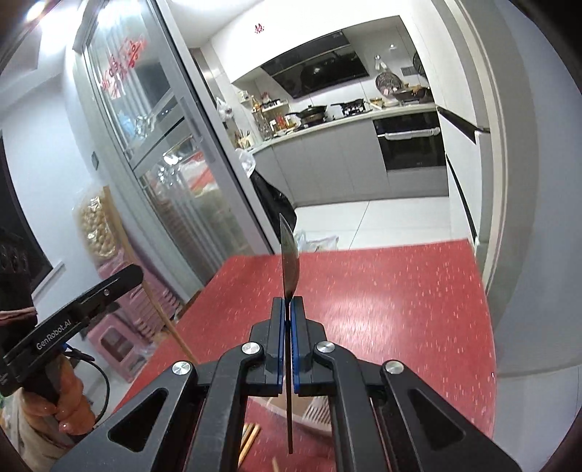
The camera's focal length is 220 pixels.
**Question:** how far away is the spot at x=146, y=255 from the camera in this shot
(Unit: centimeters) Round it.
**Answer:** 136

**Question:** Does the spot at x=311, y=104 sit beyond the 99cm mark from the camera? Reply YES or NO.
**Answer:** YES.

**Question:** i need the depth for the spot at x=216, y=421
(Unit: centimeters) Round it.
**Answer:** 4

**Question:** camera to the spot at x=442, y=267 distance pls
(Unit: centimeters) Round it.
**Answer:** 39

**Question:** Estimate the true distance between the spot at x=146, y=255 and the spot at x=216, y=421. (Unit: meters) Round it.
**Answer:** 1.64

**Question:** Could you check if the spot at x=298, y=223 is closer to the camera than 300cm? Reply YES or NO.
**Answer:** YES.

